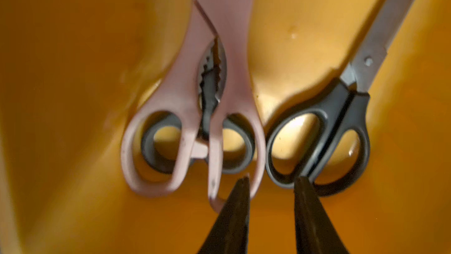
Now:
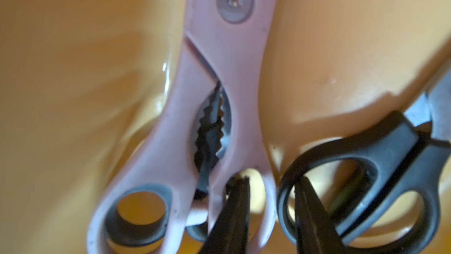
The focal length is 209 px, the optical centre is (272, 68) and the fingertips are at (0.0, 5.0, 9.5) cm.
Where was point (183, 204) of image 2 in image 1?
[191, 133]
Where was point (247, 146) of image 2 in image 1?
[239, 90]
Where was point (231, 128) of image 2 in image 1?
[227, 74]
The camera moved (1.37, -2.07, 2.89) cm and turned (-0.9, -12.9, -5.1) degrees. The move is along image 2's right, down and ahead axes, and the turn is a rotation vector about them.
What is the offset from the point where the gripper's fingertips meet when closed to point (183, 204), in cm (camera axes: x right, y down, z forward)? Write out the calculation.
Same point in image 1: (191, 133)
Lens distortion: small
Corrected for the turn = (191, 133) rotated by (0.9, 12.9, 5.1) degrees = (237, 121)
Shift in y = 121 − 204 = -83 px
Pixels from centre = 121 − 68 = 53 px
Depth = (focal length × move down − pixels from centre × move ahead) ÷ shift = (209 × (-2.07) − 53 × 2.89) ÷ (-83) = (-432.63 − 153.17) ÷ (-83) = -585.8 ÷ (-83) = 7.1 cm
Right of the camera ≈ -3.0 cm
Down from the camera ≈ 4.3 cm
Offset = (right, down, depth) − fingertips = (-3.0, 4.3, 7.1) − (0.0, 5.0, 9.5) = (-3.0, -0.7, -2.4) cm
Between the fingers? maybe
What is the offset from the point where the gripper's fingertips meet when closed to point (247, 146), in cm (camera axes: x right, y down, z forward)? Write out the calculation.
Same point in image 1: (239, 90)
Lens distortion: small
Corrected for the turn = (239, 90) rotated by (0.9, 12.9, 5.1) degrees = (285, 86)
Shift in y = 86 − 146 = -60 px
Pixels from centre = 86 − 68 = 18 px
Depth = (focal length × move down − pixels from centre × move ahead) ÷ shift = (209 × (-2.07) − 18 × 2.89) ÷ (-60) = (-432.63 − 52.02) ÷ (-60) = -484.65 ÷ (-60) = 8.1 cm
Right of the camera ≈ -0.9 cm
Down from the camera ≈ 2.8 cm
Offset = (right, down, depth) − fingertips = (-0.9, 2.8, 8.1) − (0.0, 5.0, 9.5) = (-0.9, -2.2, -1.4) cm
Between the fingers? no
